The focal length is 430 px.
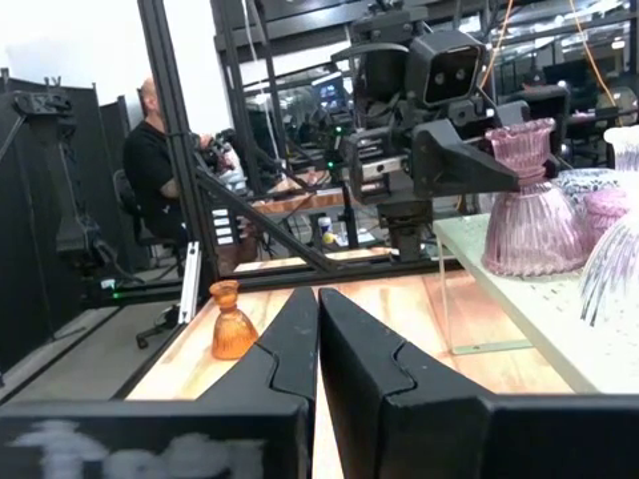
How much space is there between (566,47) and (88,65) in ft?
12.245

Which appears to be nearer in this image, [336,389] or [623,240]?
[336,389]

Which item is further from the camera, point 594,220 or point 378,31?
point 378,31

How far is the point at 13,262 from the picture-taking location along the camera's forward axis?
8.038 feet

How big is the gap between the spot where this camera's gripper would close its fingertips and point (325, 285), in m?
0.634

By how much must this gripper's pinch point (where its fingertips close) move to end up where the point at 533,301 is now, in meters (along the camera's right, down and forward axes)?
(0.116, 0.016, 0.140)

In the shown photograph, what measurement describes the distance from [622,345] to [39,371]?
2819 mm

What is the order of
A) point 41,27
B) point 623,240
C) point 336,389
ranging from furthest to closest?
1. point 41,27
2. point 623,240
3. point 336,389

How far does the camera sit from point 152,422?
0.033 metres

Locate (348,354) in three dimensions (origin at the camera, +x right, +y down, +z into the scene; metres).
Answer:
(0.005, 0.020, 0.077)

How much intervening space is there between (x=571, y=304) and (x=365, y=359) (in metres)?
0.208

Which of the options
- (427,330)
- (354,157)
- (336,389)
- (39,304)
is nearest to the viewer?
(336,389)

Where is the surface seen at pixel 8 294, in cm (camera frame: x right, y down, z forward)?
(-181.1, 32.3, 236.7)

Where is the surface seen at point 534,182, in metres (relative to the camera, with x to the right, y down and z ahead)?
(0.136, -0.036, 0.288)

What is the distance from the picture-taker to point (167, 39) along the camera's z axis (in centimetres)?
68.8

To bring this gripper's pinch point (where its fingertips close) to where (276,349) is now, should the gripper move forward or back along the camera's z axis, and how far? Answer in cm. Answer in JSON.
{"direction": "back", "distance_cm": 3.7}

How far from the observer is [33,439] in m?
0.032

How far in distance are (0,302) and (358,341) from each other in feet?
9.499

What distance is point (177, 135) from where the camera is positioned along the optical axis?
0.719 meters

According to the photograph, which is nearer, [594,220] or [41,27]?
[594,220]

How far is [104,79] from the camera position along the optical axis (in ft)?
10.940

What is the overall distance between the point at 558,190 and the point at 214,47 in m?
3.620

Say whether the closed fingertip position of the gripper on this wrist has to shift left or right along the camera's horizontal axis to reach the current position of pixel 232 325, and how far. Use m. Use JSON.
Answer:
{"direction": "left", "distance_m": 0.115}

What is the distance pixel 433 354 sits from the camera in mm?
481

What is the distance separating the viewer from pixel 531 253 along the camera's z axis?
0.919ft

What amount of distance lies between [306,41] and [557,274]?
11.996 ft

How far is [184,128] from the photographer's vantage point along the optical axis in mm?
720
